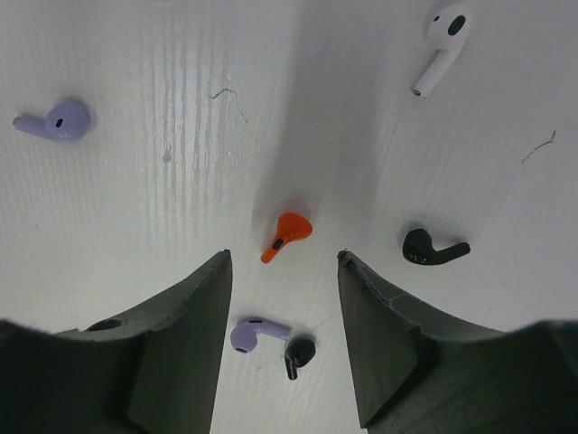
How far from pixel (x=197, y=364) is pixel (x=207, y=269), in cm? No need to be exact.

4

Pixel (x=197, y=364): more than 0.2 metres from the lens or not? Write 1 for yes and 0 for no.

0

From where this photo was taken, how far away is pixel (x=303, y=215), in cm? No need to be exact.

17

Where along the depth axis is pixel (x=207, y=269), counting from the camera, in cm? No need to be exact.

12

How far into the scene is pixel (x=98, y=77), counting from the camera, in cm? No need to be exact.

14

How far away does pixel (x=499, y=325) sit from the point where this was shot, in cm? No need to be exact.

19

